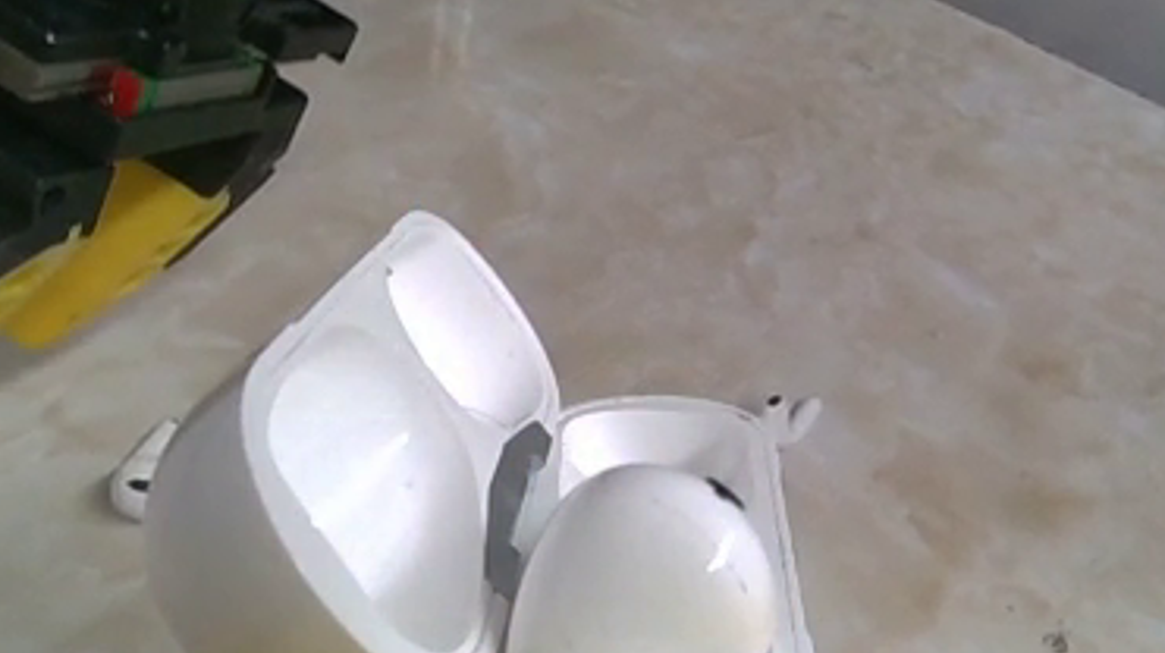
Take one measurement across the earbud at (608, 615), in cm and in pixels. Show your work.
Real size ≈ 1.5 cm
Opposite edges: (513, 615), (774, 615)
Size in the image = 774 − 513 = 261 px
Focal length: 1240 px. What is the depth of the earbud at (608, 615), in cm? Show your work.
Depth = focal length × real size / size in the image = 1240 × 1.5 / 261 = 7.1 cm
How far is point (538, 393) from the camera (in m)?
0.104
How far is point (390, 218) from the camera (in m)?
0.411
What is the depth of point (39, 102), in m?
0.211
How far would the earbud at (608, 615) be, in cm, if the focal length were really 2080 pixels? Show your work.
Depth = focal length × real size / size in the image = 2080 × 1.5 / 261 = 12.0 cm
